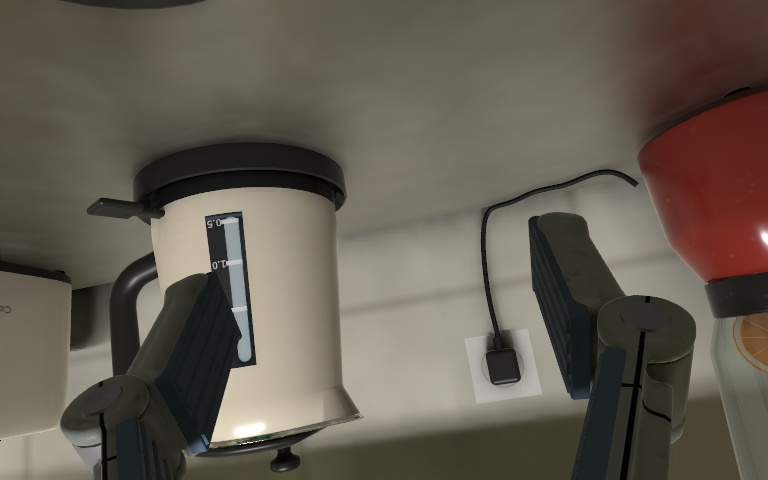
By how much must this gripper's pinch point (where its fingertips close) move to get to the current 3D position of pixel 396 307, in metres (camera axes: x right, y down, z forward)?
(0.018, 0.073, 0.509)

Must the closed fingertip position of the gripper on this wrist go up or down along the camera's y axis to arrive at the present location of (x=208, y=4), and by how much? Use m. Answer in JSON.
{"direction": "up", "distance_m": 0.124}

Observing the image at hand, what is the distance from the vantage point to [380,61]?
0.956 feet

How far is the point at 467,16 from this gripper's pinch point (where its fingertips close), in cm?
19.9

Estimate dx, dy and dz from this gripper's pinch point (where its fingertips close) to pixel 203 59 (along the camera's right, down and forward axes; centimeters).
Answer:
(-9.6, -11.2, 13.9)

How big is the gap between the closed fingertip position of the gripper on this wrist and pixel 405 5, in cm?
18.2

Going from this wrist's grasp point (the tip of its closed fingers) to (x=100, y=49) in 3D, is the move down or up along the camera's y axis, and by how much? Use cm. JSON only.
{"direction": "up", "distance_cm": 11.0}

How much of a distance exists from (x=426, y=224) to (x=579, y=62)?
0.347 metres

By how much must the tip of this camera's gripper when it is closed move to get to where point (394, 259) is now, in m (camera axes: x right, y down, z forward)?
(0.016, 0.011, 0.523)

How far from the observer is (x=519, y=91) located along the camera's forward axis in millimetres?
353

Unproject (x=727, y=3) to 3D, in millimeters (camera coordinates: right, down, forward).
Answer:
(203, -140, 289)

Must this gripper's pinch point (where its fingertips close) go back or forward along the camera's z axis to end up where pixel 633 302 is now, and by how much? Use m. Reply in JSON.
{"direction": "back", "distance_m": 0.040}

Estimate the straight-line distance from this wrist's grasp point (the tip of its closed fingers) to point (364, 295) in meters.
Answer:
0.524

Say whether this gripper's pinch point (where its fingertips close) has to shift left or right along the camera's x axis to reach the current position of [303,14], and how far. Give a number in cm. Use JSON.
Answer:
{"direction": "left", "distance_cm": 3.8}

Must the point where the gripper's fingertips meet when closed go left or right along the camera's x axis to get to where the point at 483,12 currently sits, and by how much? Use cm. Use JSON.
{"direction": "right", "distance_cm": 5.6}

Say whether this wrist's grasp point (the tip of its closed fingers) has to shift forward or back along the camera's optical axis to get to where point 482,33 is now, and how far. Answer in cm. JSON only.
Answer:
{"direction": "forward", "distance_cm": 15.4}

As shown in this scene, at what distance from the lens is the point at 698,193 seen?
0.417m

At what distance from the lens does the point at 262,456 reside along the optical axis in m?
0.628

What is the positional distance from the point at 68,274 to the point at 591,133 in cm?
65.0

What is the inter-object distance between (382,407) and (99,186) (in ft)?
1.327
